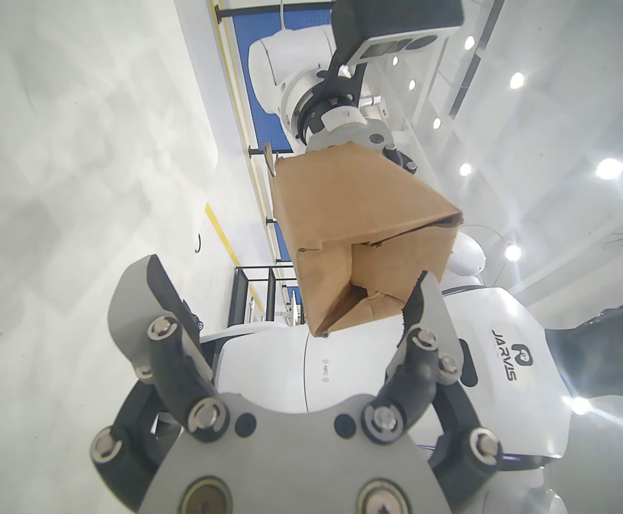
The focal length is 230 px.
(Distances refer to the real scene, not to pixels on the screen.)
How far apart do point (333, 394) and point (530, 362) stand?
0.985ft

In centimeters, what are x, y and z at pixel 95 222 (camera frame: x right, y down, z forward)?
(-19.6, -3.8, 21.6)

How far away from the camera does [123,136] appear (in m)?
0.250

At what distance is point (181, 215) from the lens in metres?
0.386

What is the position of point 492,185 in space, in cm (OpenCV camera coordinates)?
(353.5, -137.7, 405.1)

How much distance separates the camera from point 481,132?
13.548ft

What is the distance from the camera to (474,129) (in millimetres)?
4265

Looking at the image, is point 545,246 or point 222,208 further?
point 545,246

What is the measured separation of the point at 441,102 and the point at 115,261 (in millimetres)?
6560

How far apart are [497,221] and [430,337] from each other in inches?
214.06

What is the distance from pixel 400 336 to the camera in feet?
1.367

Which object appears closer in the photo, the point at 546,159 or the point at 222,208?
the point at 222,208

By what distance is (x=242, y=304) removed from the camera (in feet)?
8.761

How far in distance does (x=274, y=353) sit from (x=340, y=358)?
0.132m

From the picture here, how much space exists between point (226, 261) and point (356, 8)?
2356mm

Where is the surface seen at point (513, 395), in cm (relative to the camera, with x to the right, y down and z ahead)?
(29.5, 18.4, 29.4)

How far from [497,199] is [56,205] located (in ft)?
18.056

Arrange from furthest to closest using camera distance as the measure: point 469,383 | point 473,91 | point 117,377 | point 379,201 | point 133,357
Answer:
point 473,91, point 469,383, point 117,377, point 379,201, point 133,357

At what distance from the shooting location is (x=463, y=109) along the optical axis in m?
4.424

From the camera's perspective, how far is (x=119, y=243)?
0.248 meters

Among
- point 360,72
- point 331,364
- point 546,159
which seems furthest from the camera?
point 546,159

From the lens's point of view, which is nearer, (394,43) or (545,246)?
(394,43)

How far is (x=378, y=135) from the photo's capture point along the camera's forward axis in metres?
0.192
